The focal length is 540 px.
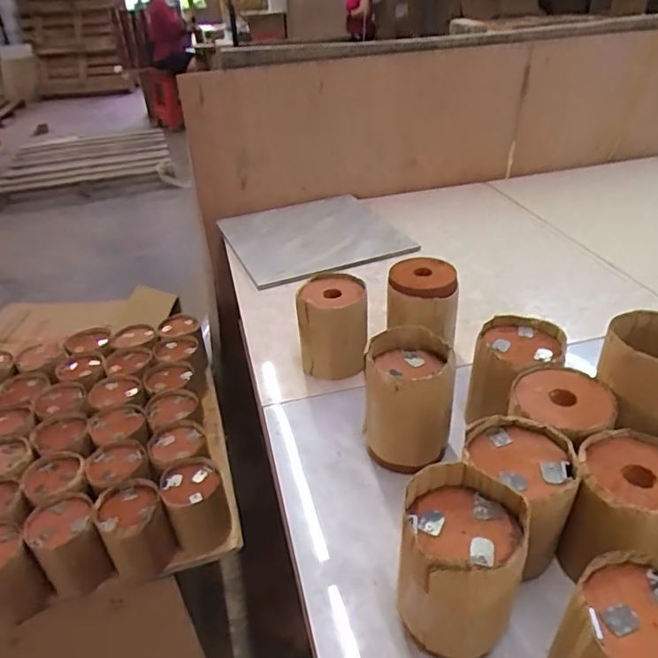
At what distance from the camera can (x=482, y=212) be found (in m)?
1.096

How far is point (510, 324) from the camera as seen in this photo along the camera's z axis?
56.8 centimetres

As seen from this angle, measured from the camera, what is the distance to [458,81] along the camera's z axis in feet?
3.917

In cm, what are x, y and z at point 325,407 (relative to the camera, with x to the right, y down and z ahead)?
(-0.4, 9.2, 62.7)

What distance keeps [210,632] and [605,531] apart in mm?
996

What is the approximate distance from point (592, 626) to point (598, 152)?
1327mm

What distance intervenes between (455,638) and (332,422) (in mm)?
271

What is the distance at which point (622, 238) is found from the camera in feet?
3.267

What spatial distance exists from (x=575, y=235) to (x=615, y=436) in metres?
0.680

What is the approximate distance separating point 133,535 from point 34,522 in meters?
0.135

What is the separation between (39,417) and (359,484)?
612mm

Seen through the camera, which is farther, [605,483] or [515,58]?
[515,58]

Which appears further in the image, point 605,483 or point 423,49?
point 423,49

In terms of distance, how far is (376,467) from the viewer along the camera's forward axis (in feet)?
1.820

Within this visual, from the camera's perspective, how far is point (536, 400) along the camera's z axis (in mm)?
470

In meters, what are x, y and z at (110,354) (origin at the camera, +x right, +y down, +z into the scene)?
(-0.415, 0.048, 1.016)

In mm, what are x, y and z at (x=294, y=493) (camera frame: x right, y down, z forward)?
(-35, 163, 532)

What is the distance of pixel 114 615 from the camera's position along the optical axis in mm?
786

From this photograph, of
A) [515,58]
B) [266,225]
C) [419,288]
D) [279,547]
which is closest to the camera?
[419,288]

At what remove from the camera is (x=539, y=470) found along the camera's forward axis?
40.5 centimetres

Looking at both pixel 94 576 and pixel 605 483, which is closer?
pixel 605 483

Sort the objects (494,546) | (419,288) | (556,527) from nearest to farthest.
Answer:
(494,546)
(556,527)
(419,288)

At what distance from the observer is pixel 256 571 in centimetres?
122.3
